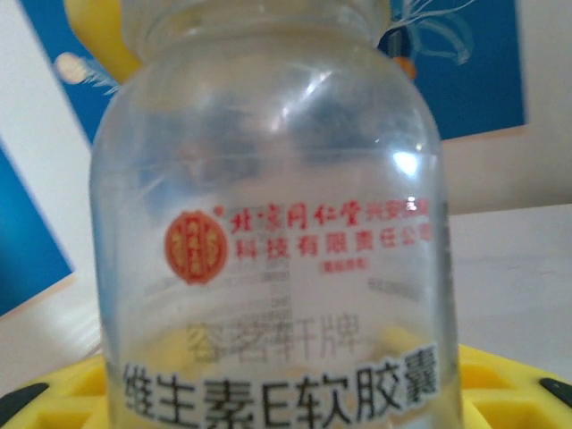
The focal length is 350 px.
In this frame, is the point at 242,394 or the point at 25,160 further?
the point at 25,160

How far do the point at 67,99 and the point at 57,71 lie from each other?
0.148 ft

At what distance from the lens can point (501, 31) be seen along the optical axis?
54.2 cm

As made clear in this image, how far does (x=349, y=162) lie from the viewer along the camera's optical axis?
57mm

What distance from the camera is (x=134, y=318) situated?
0.054 metres

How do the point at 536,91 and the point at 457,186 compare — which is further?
the point at 457,186

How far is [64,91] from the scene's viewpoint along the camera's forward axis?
59.9cm

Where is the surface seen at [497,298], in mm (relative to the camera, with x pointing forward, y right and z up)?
(403, 244, -98)

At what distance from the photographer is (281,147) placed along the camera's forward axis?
0.182 ft

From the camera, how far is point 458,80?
59.5 cm

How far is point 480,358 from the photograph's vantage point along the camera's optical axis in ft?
0.218

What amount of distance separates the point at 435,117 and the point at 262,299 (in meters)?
0.670

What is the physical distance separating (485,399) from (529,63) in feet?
2.154

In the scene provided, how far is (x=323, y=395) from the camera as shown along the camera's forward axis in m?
0.049

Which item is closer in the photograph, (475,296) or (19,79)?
(475,296)

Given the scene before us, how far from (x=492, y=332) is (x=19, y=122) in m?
0.699

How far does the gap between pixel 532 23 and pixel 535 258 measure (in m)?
0.353

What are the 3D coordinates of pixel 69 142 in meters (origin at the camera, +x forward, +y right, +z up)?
(0.595, -0.371, 0.122)

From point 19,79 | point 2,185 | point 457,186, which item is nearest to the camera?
point 2,185

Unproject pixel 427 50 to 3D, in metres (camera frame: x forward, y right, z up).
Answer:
(0.597, 0.242, 0.280)

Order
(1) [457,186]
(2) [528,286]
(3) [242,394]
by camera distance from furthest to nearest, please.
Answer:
(1) [457,186], (2) [528,286], (3) [242,394]

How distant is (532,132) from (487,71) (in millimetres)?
126

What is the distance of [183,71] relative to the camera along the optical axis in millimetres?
61
